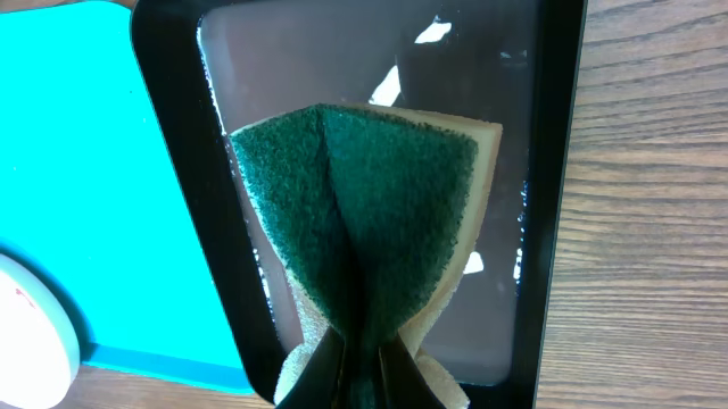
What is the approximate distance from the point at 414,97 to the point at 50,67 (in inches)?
9.12

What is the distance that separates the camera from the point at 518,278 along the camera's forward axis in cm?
21.3

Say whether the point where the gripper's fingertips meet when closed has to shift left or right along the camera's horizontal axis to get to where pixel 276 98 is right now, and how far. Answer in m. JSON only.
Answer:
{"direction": "left", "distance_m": 0.046}

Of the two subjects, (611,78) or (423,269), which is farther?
(611,78)

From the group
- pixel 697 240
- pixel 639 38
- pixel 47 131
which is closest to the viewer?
pixel 639 38

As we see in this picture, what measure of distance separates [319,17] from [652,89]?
15.4 centimetres

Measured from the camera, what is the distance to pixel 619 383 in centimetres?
23.2

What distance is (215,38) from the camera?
194 mm

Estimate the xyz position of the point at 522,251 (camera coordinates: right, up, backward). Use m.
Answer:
(0.090, -0.027, -0.205)

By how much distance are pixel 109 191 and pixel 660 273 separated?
0.353 m

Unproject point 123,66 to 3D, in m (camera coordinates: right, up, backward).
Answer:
(-0.142, 0.082, -0.219)

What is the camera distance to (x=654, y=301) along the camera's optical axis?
202 mm

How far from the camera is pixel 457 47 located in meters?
0.169

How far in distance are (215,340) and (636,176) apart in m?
0.320

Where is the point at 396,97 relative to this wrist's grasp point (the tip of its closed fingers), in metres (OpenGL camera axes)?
(0.018, 0.088, -0.091)

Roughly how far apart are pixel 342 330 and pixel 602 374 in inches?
9.19

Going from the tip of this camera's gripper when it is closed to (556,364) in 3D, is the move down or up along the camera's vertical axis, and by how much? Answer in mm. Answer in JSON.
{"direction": "down", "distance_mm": 70}

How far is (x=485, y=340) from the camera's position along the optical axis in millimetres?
238

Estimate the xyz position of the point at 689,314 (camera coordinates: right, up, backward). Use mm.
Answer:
(180, -61, -200)

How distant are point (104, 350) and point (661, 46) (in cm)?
48.3

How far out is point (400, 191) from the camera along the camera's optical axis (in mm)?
82

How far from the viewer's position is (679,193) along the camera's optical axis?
0.573 feet

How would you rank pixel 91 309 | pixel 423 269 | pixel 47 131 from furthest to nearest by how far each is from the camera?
1. pixel 91 309
2. pixel 47 131
3. pixel 423 269

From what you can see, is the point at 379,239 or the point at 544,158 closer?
the point at 379,239

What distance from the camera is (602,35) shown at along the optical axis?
15.6 cm

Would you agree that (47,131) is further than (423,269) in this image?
Yes

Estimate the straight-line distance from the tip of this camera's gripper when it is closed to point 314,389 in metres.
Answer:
0.035
